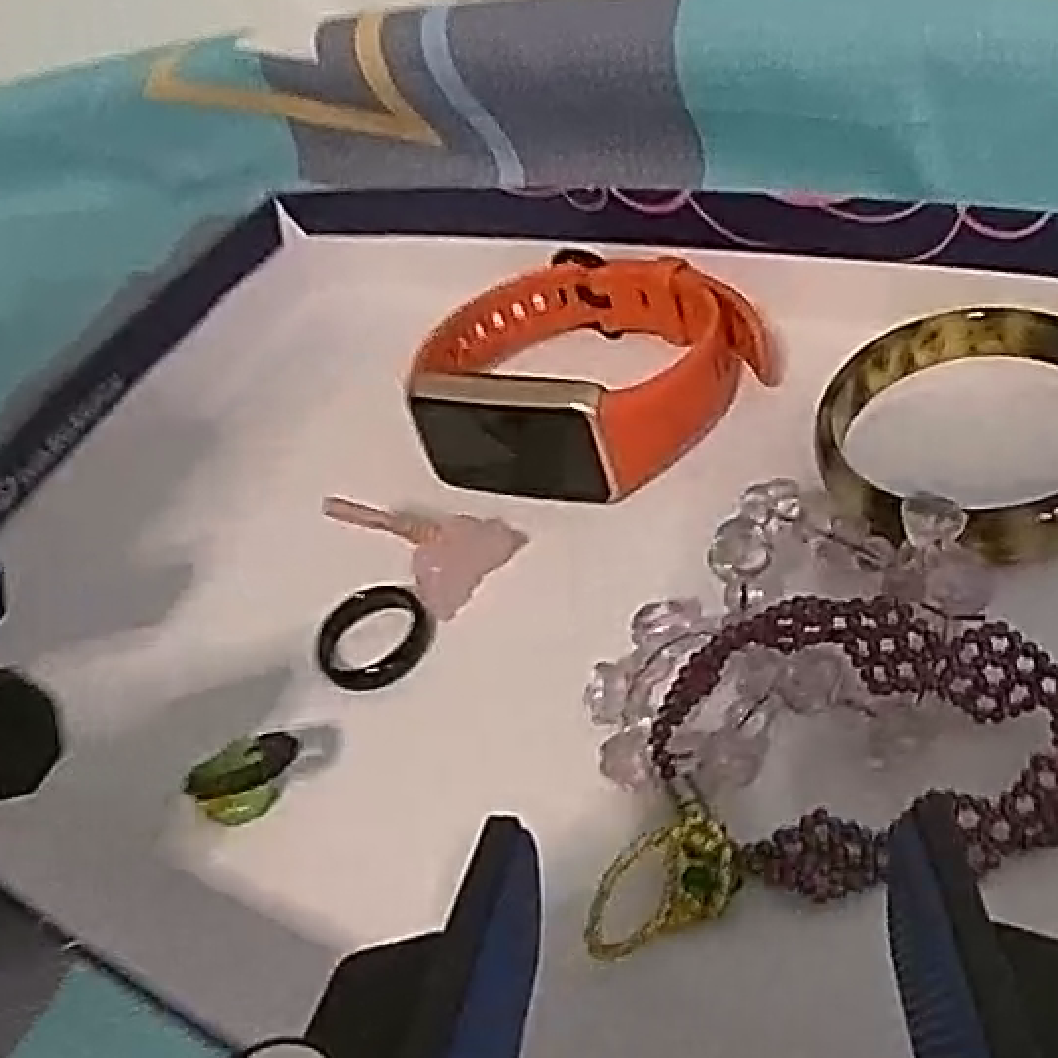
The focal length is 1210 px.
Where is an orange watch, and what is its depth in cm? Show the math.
Location: (498, 437)
Edges: (428, 459), (742, 298)
Span in the image = √((742 - 428)² + (459 - 298)²) = 353 px
Physical span ≈ 7.0 cm
Depth = focal length · physical span / span in the image = 1210 · 7.0 / 353 = 24.0 cm
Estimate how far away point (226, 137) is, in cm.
41.0
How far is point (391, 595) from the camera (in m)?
0.218
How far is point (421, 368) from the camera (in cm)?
24.2
